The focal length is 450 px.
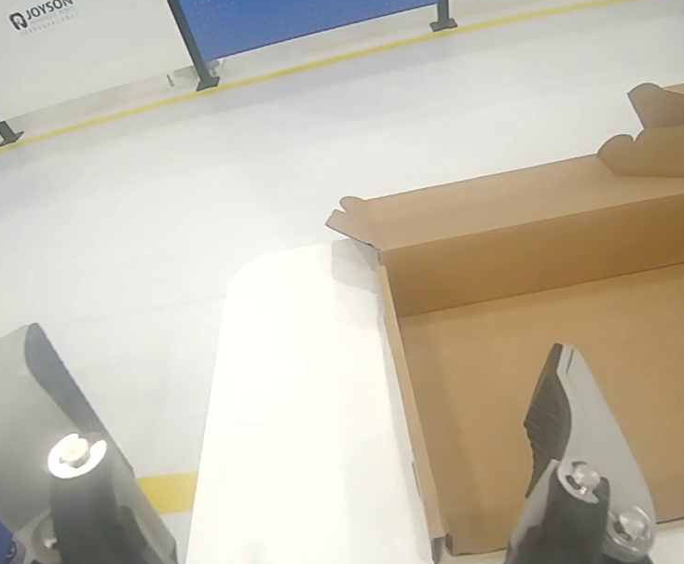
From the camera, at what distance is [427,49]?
2.63 metres

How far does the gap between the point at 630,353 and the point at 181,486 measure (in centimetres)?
111.0

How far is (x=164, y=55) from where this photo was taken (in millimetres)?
2810

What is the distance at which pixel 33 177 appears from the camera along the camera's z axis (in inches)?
100.45

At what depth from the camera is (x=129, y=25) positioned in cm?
266.3

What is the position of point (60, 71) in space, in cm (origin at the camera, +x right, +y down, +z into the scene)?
(-175.8, -131.8, 281.5)

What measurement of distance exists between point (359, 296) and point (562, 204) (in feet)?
0.65

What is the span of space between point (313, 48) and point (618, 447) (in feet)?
10.30

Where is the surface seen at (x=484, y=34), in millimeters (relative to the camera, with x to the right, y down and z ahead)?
(798, -1386, 2618)

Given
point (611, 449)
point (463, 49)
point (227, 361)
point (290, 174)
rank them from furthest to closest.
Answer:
point (463, 49) > point (290, 174) > point (227, 361) > point (611, 449)

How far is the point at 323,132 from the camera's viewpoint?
86.73 inches

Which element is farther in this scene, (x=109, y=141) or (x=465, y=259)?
(x=109, y=141)

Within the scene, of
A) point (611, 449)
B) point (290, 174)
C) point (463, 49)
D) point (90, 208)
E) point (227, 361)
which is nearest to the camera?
point (611, 449)

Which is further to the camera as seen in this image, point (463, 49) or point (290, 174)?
point (463, 49)

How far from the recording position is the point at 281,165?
2069 mm

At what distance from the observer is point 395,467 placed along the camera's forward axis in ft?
1.02

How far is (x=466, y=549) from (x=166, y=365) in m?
1.30

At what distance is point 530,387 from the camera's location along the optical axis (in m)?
0.33

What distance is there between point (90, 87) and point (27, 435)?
3491mm

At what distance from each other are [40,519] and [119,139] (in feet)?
9.80

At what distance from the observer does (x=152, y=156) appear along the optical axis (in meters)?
2.40

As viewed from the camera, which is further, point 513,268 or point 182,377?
point 182,377

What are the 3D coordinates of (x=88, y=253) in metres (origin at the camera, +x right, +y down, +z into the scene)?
(-1.085, -0.124, 1.898)
